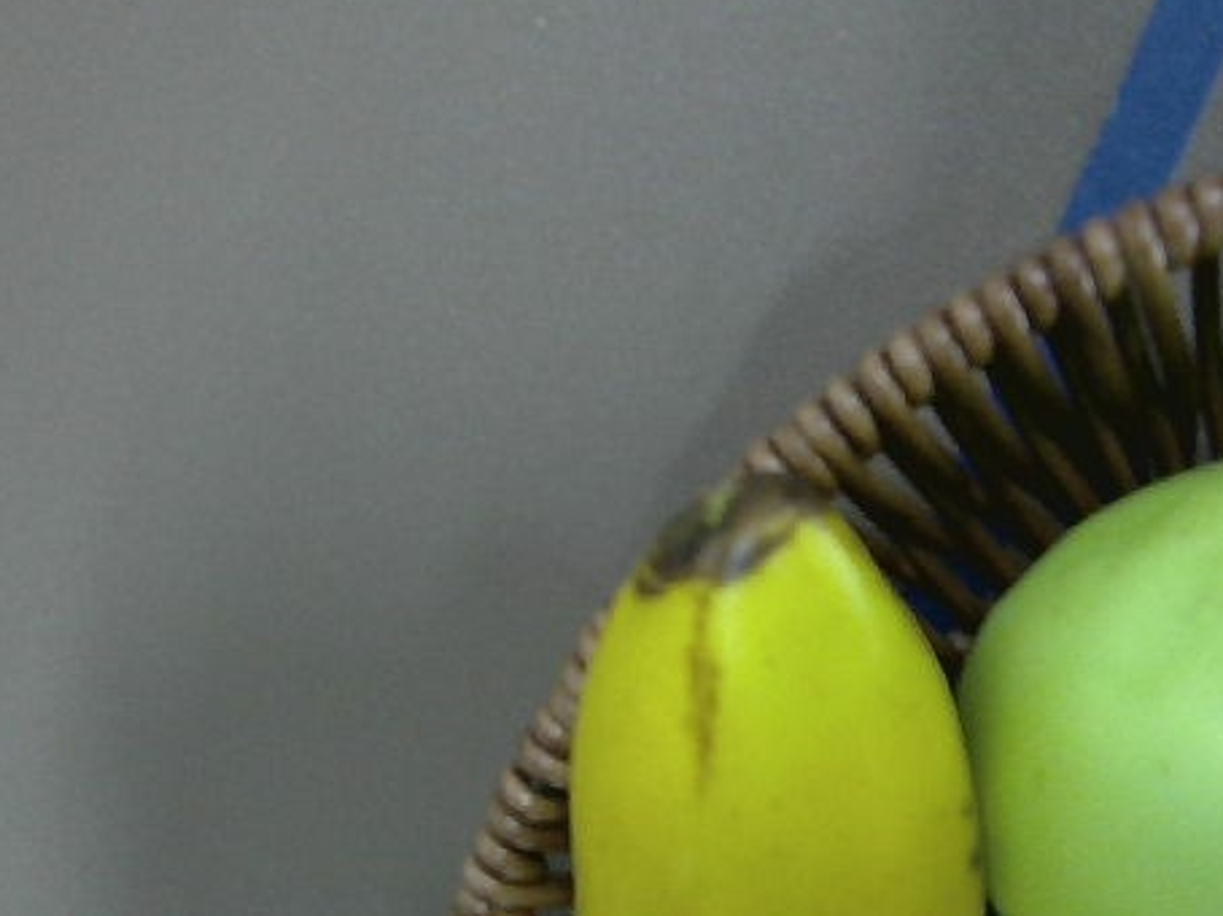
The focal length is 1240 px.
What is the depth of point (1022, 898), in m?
0.109
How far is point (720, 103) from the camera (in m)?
0.158
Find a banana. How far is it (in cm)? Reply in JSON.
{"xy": [769, 777], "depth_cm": 10.0}
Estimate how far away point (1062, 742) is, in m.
0.102
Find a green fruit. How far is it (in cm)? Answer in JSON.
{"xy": [1205, 701], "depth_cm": 9.5}
